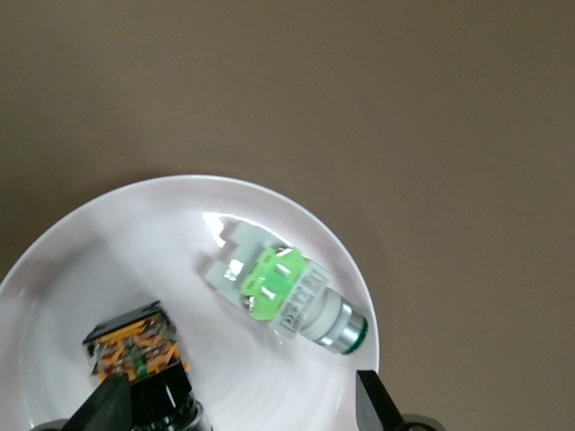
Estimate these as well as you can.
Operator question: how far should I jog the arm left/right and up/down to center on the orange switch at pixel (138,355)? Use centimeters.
4.4 centimeters left, 1.1 centimeters up
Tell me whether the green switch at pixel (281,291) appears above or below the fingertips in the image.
above
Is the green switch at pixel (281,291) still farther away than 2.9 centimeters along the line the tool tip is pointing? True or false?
false
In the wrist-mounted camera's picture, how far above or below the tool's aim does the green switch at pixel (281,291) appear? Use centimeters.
3.5 centimeters up
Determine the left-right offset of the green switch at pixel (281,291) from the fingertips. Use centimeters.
1.7 centimeters right
